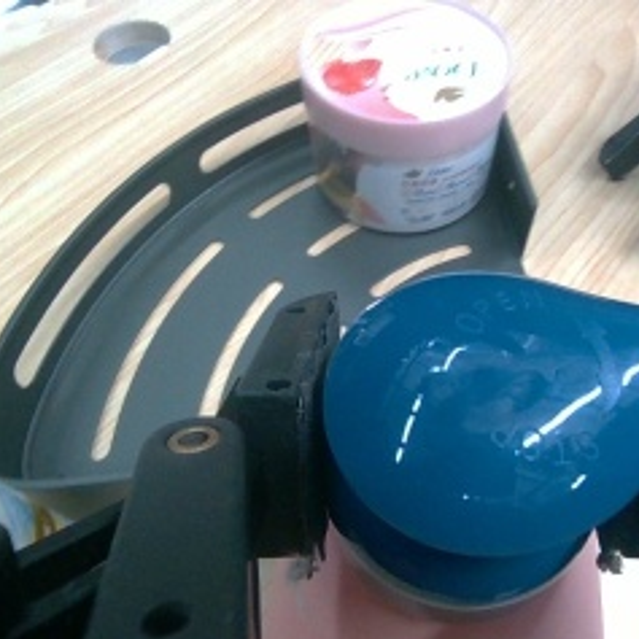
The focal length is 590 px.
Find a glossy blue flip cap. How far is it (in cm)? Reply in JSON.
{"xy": [521, 394], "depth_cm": 7.3}
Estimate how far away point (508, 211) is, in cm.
29.8
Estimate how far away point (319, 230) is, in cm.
29.8
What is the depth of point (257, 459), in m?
0.076
